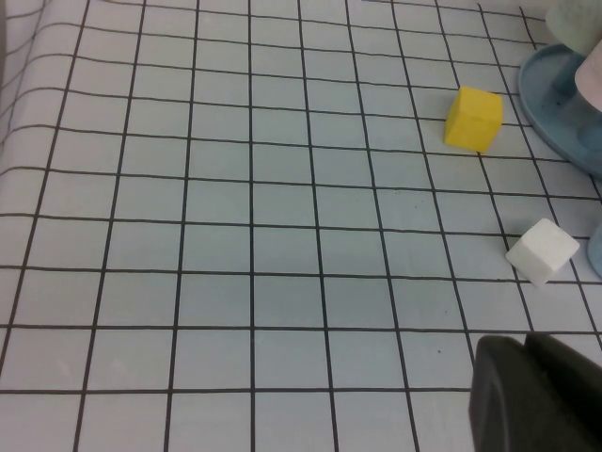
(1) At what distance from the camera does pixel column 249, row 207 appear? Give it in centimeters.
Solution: 45.8
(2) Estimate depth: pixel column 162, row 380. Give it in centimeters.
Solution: 36.7
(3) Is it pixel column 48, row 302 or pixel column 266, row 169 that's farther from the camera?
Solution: pixel column 266, row 169
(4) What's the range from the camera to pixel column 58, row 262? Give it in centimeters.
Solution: 40.4
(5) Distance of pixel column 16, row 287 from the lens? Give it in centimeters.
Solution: 38.9
